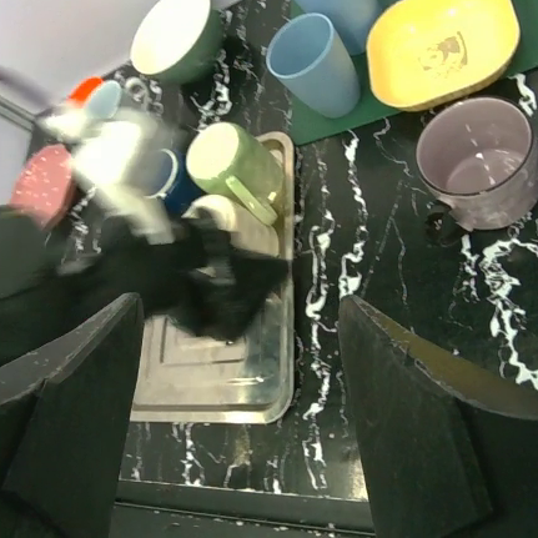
Operator: Which way should a virtual pan shift the view, right or left, so that the lilac mug at (478,151) drifts toward the centre?
Robot: right
Operator: To close the gap between the green mug at (229,164) and the lilac mug at (478,151) by moving only the green mug at (229,164), which way should the arm slide it in the image, right or left?
Robot: right
